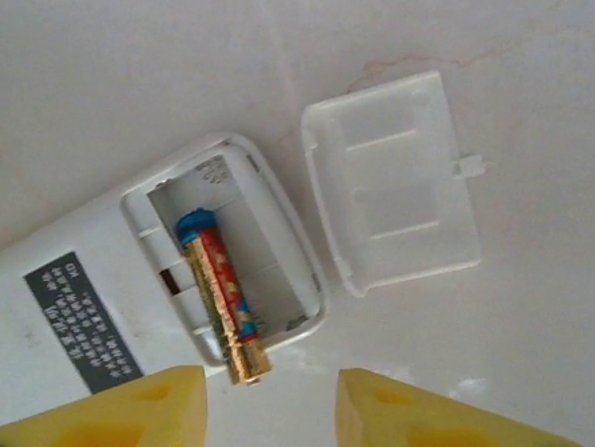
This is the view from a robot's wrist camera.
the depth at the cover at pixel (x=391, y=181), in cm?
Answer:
About 13.1 centimeters from the camera.
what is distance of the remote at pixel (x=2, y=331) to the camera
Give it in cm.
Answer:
Depth: 13.8 centimeters.
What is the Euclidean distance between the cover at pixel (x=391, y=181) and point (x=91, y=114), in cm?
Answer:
About 8.1 centimeters.
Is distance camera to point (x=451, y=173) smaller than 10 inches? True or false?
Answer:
true
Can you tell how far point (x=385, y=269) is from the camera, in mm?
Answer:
It's 137 millimeters away.
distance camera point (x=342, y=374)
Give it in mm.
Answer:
It's about 89 millimeters away.
